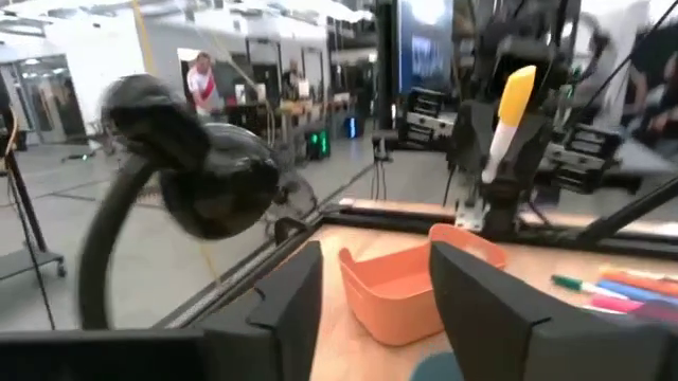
Someone facing the camera is told to glance toward the yellow marker near (x=519, y=86). With 12 o'clock straight ahead, should they glance nearer 9 o'clock or 3 o'clock?
9 o'clock
If the robot's rightward approach in the camera view was meant to end in line with the yellow marker near (x=519, y=86), which error did it make, overshot or stopped short?
stopped short
